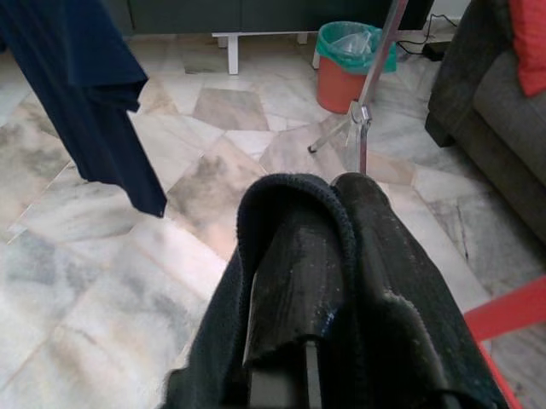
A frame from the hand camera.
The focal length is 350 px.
The surface at [45, 322] — depth?
=> 770 millimeters
The surface at [425, 192] is it farther from camera than the surface at [229, 52]? Write 1 for yes and 0 for no.
=> 0
What is the depth value of the surface at [519, 66]?
=> 878 millimeters
Estimate the distance that separates the surface at [45, 322] and the surface at [258, 140].
=> 799 millimeters
